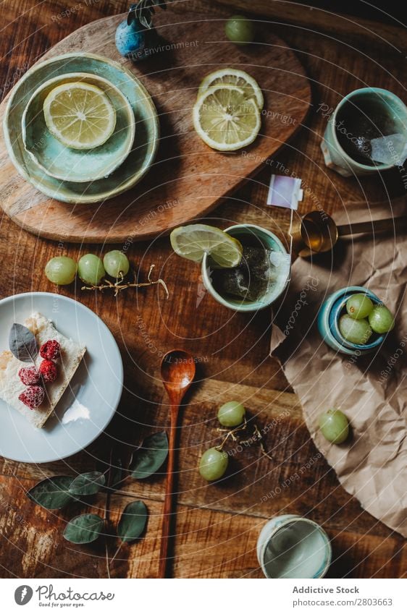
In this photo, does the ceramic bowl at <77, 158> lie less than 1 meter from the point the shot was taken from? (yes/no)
yes
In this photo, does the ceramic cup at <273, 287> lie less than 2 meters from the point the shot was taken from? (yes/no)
yes
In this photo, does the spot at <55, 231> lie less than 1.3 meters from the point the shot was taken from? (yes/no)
yes
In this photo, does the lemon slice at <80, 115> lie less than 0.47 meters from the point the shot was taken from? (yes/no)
no
